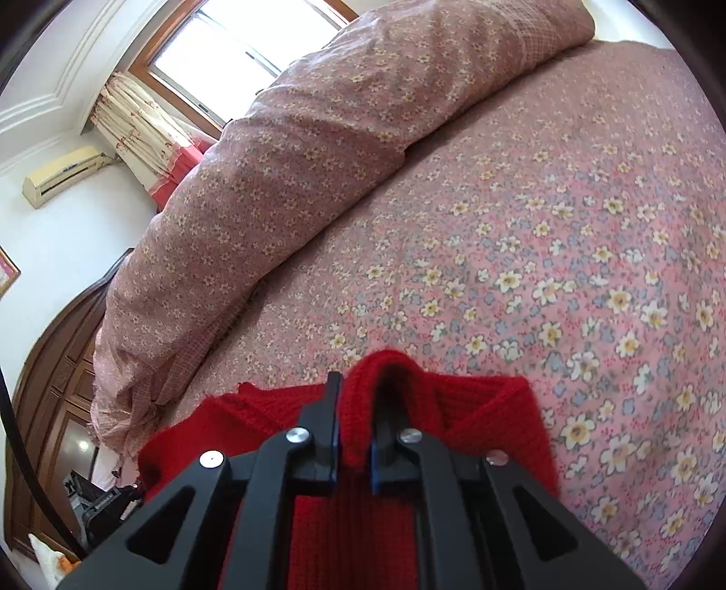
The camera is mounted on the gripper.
distance from pixel <378, 283> to the sheet at <566, 253> - 10 centimetres
proximity winner pixel <444, 159> vs the sheet at <566, 253> - The sheet at <566, 253>
nearest to cam (pixel <199, 307>|pixel <296, 174>) - Pixel <296, 174>
pixel <378, 283> z distance from camera - 16 centimetres
